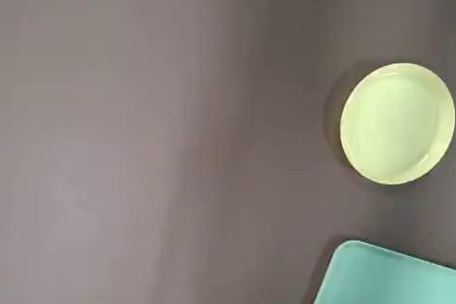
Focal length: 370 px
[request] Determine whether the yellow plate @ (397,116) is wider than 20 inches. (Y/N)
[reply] N
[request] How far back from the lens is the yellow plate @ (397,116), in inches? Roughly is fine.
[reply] about 23 inches
